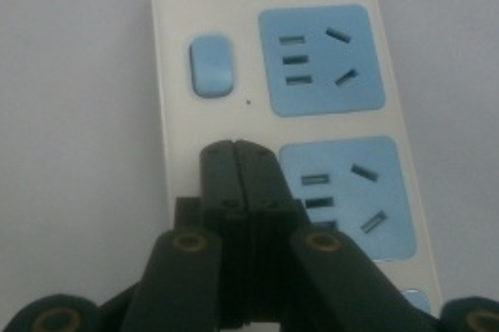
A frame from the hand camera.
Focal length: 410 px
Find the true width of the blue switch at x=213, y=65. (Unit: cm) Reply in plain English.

Around 1.2 centimeters, I'd say.

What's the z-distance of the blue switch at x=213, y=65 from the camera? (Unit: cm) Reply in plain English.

Maybe 12.0 centimeters.

